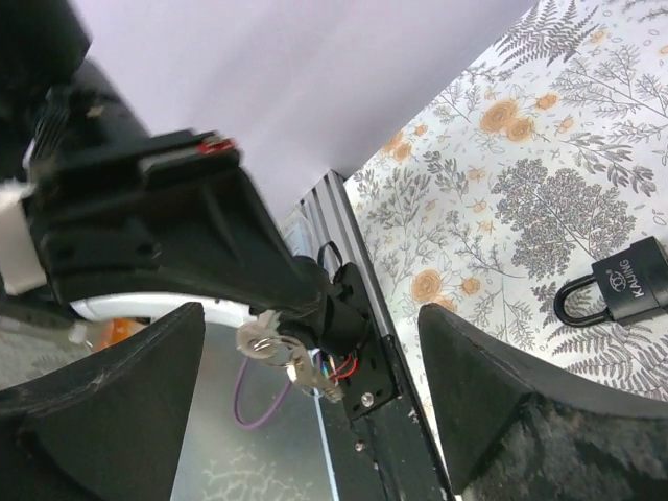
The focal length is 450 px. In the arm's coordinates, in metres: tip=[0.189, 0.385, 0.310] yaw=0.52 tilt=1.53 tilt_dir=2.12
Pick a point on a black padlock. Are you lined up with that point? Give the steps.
Black padlock: pixel (635, 284)
Where the gripper would land, going straight down: (621, 458)
Offset right in the picture ~ 0.058 m
Offset up in the picture ~ 0.106 m
Picture right, in the arm's axes = (cos(yaw), sin(yaw)) = (cos(0.52), sin(0.52)) = (0.868, 0.497)
Picture up, in the arm's axes = (-sin(yaw), cos(yaw)) = (-0.497, 0.868)
Move = offset right * picture right + offset up * picture up = 0.058 * (0.868, 0.497) + 0.106 * (-0.497, 0.868) = (-0.002, 0.121) m
New position = tip + move = (0.189, 0.385) + (-0.002, 0.121) = (0.187, 0.506) m
Length of the move = sqrt((-0.002)**2 + 0.121**2) = 0.121 m
Lined up (within 0.02 m)? 0.121 >= 0.02, so no
